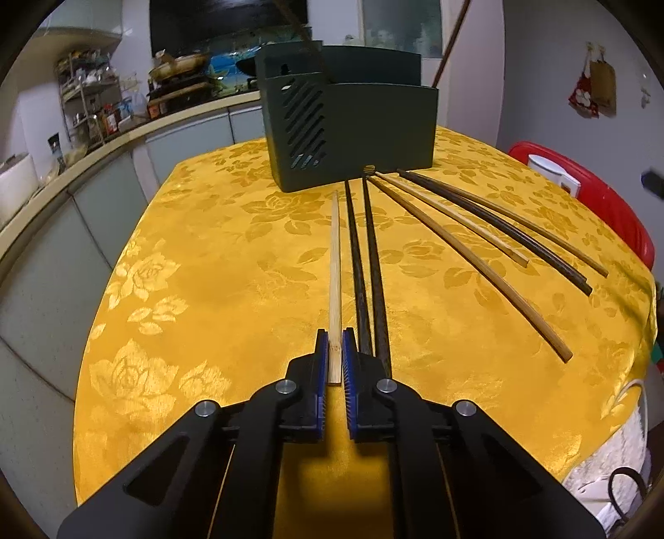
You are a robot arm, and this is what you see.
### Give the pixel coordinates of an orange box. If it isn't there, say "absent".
absent

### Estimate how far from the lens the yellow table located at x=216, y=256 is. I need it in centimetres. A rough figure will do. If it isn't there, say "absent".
19 centimeters.

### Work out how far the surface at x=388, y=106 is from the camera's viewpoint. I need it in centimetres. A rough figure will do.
23 centimeters.

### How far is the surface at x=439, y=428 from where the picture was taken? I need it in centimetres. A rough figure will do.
6 centimeters.

